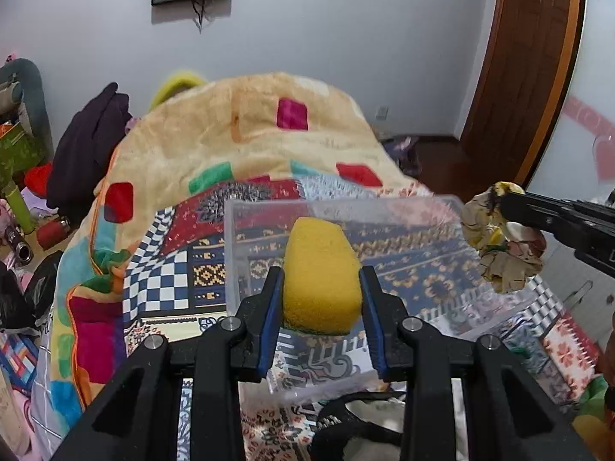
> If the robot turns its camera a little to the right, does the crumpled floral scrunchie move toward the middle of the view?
Yes
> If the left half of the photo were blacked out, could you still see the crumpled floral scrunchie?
Yes
